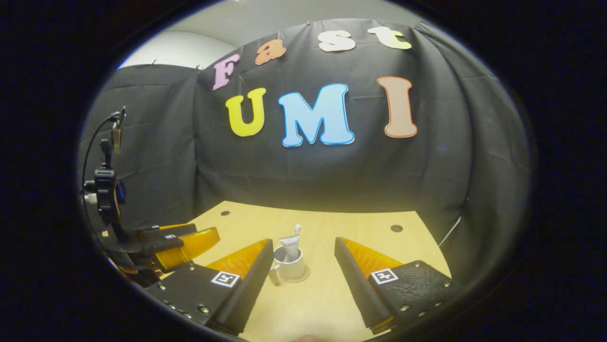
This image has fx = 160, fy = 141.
Question: is the toothpaste at (290, 247) nearer to camera compared to the desk at (360, 227)
True or false?
Answer: true

Question: How far off is the round coaster at (303, 276) from whoever took this picture?
Answer: approx. 35.1 centimeters

Question: Can you measure the round coaster at (303, 276) to the toothpaste at (290, 247)?
Answer: approx. 18.1 centimeters

Question: What's the depth to pixel (173, 159)?
Answer: approx. 81.8 centimeters

Question: Check: pixel (279, 158) nearer than 60 centimeters to camera? True or false?
Answer: false

